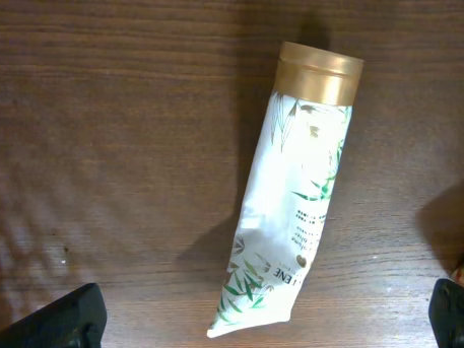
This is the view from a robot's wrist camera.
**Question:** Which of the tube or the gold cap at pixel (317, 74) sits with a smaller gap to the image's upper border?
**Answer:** The gold cap

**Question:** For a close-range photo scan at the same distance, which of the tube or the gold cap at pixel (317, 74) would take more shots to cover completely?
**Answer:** The tube

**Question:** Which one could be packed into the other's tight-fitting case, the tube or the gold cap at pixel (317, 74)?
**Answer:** The gold cap

